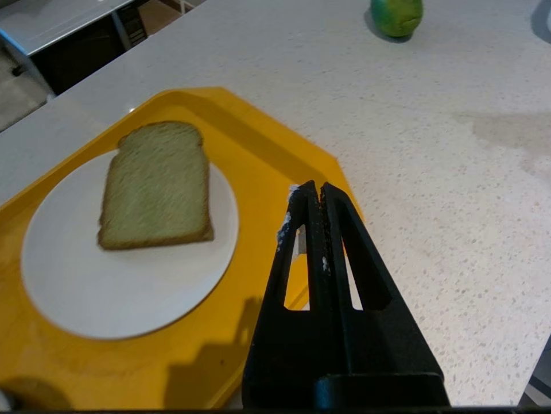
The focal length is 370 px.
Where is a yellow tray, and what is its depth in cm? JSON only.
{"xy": [172, 368], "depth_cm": 31.7}
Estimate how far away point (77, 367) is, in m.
0.318
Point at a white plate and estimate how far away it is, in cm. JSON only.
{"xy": [108, 295], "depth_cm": 33.9}
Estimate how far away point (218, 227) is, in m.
0.369
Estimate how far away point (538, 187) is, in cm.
40.2
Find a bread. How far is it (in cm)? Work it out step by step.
Pixel: (154, 214)
Opposite edges: (105, 188), (208, 181)
Size in the image = √((208 - 105)² + (188 - 181)²) = 103 px
Actual size ≈ 10.6 cm
Depth = focal length · actual size / size in the image = 370 · 10.6 / 103 = 38.1 cm
